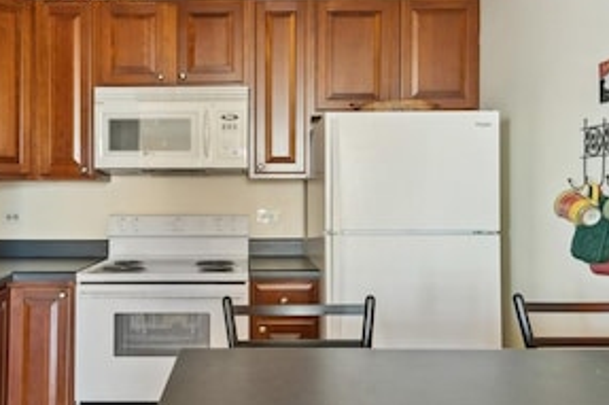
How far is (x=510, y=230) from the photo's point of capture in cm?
257

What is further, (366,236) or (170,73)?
(170,73)

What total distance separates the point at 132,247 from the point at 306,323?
1088 mm

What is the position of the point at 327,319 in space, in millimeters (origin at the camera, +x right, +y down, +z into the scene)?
(87, 515, 2459)

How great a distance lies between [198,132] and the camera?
2710mm

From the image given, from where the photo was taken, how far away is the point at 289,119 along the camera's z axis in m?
2.87

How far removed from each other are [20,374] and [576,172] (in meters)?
2.39

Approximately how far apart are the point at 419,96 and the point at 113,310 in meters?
1.81

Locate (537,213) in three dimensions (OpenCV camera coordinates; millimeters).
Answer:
(909, 49, 2360)

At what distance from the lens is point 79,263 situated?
2719mm

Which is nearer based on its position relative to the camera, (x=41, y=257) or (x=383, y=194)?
(x=383, y=194)

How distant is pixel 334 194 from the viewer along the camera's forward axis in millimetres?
2346

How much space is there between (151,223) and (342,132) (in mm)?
1240

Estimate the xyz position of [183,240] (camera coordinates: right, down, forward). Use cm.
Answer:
(-67, 21, 298)

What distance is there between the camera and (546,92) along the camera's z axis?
7.62 feet

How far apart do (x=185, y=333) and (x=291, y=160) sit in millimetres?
1022

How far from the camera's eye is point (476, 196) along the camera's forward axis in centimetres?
239

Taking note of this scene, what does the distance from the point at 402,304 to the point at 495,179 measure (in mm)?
637

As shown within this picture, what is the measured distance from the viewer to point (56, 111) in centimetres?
270

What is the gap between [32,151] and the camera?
2.66m
